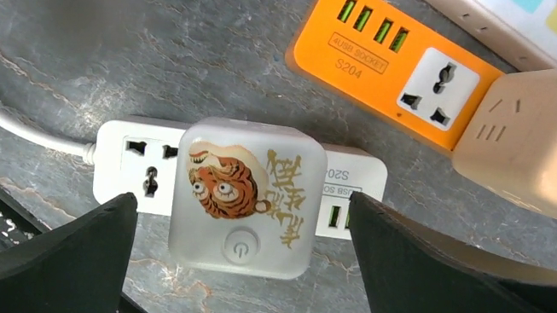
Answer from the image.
- After a vertical flip of this frame, where would the orange socket strip at (363, 55) appear: right or left?
- right
- Of the two upright gridlines in a rule-of-thirds overlay, which one, left or right, is closer to the orange socket strip at (363, 55)?
- right
- If a horizontal line swept up the image from its bottom edge, which would it touch first, the plug at (248, 195) or the orange socket strip at (363, 55)?
- the plug
- To get the beige cube at (542, 140) sliding away from the plug at (248, 195), which side of it do I hit, right or left, camera view?
- left
- Is it wrong to say that the plug at (248, 195) sits left of the small white power strip at (133, 161) from the camera's point of view?
- yes
- Sweeping upward from the bottom border of the picture, would the small white power strip at (133, 161) be reached after the orange socket strip at (363, 55)?
- no
